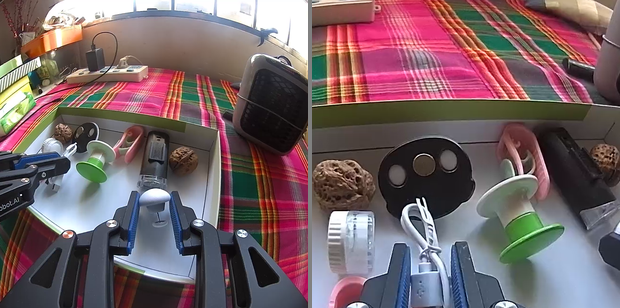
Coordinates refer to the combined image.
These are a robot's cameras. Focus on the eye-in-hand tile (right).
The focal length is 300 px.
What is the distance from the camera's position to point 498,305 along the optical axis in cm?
7.8

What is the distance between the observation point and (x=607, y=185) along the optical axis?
0.168 meters

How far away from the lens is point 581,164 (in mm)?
170

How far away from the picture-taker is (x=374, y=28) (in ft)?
0.929

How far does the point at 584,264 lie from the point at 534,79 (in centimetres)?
17.8

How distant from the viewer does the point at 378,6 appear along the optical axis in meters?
0.322

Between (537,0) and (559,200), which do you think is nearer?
(559,200)

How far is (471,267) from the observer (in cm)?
9.9

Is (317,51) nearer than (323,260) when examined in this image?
No

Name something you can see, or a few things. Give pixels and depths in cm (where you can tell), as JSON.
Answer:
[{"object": "spool", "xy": [519, 214], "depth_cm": 13.5}, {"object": "box", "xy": [565, 291], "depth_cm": 13.8}, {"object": "cloth", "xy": [409, 59], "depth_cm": 24.6}, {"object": "cable", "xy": [426, 277]}]

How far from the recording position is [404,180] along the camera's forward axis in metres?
0.140

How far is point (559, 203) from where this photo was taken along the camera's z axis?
0.577ft

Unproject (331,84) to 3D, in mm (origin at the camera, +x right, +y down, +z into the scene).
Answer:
(-101, -55, 207)

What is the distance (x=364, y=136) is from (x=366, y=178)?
3.6 cm

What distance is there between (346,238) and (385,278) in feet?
0.085

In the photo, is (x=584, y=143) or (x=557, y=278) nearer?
(x=557, y=278)

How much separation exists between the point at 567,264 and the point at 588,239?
0.025 meters

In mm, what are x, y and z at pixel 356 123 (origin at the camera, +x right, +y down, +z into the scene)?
(-58, -17, 152)
